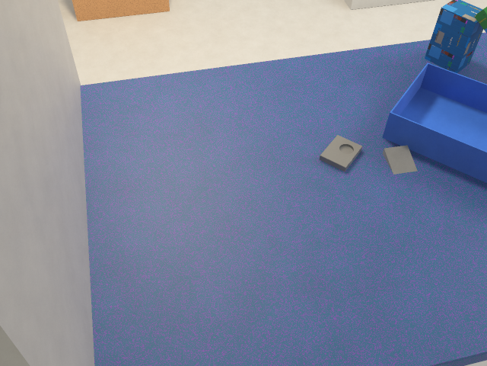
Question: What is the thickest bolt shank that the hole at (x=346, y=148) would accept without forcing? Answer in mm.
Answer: About 25 mm

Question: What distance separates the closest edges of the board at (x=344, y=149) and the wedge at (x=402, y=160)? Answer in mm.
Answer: About 36 mm

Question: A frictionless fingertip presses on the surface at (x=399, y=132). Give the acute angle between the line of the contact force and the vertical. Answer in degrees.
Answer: About 90 degrees

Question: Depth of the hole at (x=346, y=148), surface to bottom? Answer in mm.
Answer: About 5 mm

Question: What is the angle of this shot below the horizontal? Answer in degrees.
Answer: About 48 degrees

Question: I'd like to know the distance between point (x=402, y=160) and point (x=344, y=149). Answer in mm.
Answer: About 100 mm

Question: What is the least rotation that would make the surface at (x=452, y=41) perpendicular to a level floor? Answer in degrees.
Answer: About 0 degrees

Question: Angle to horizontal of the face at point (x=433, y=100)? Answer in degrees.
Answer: About 0 degrees

